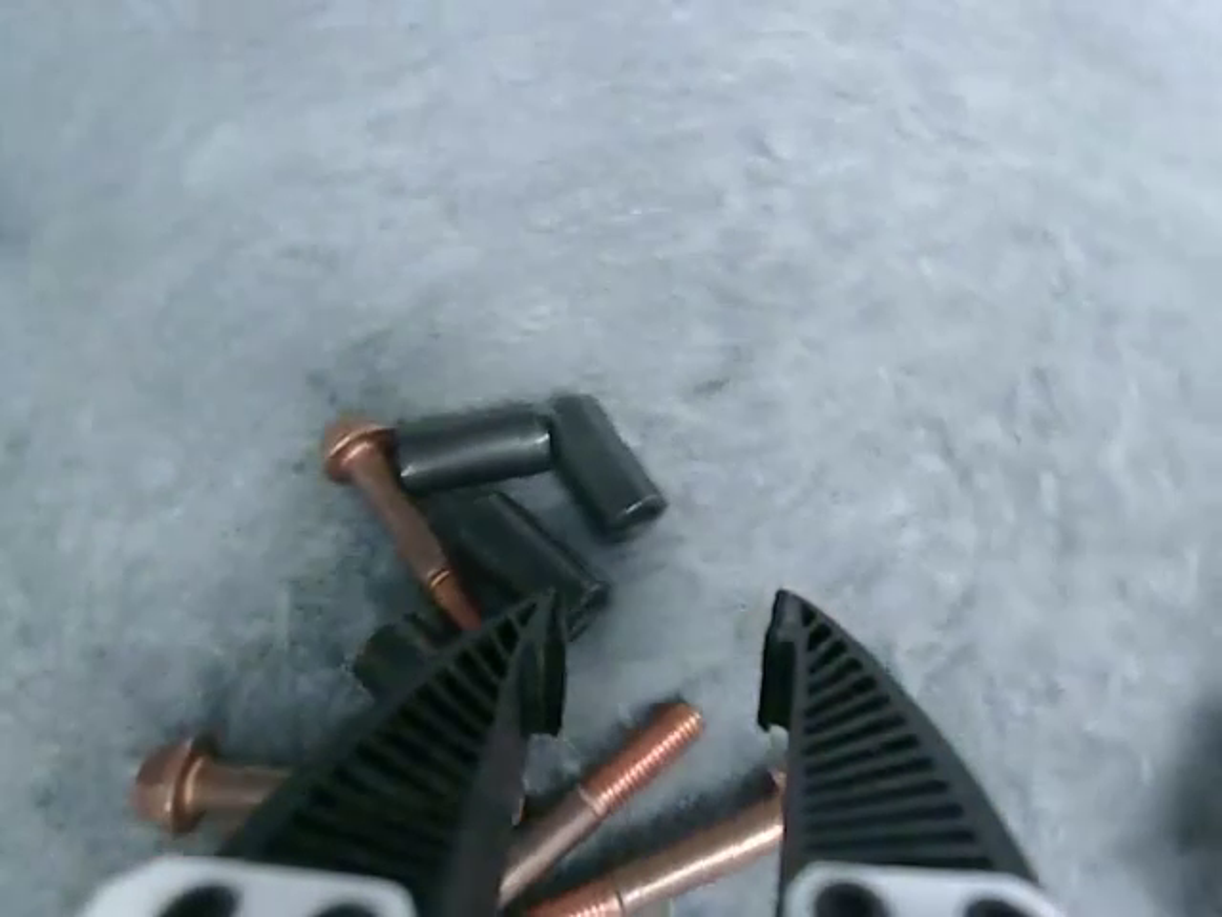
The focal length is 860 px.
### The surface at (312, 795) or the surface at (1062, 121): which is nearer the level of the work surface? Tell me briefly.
The surface at (1062, 121) is lower.

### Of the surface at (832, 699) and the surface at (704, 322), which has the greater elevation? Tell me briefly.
The surface at (832, 699) is higher.

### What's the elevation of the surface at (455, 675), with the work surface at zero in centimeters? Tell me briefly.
It's 8.1 cm up.

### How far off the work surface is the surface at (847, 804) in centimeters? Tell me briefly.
Its height is 9.3 cm.

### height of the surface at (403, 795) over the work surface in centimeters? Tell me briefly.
It's 9.3 cm up.

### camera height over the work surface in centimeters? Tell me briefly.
It's 18.5 cm up.

